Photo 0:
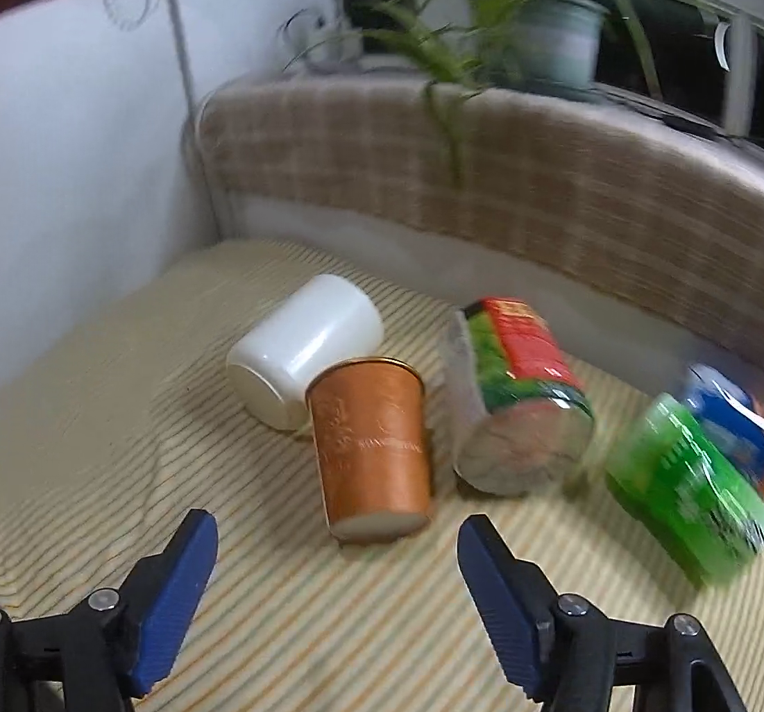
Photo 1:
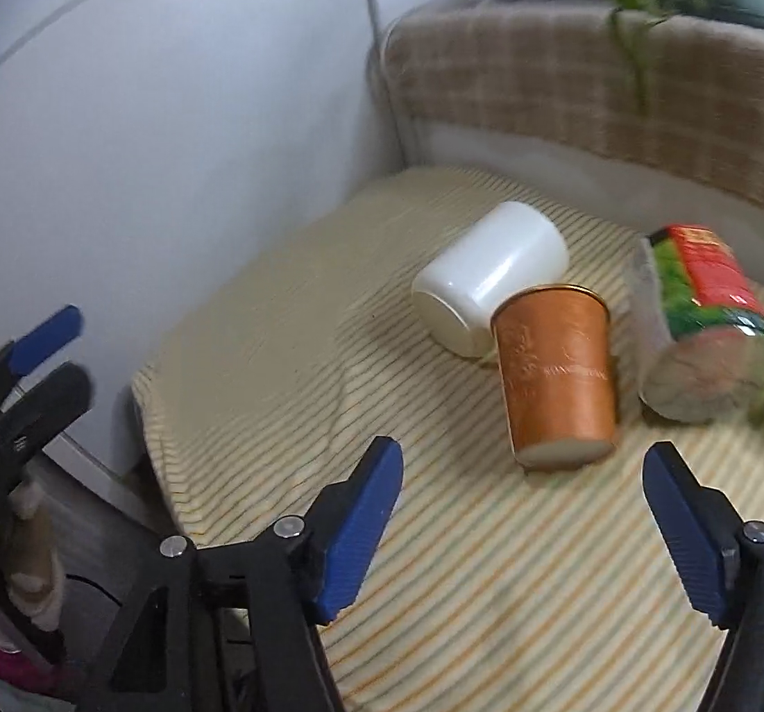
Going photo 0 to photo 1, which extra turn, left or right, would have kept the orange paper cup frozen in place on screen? right
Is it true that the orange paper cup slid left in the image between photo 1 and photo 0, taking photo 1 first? yes
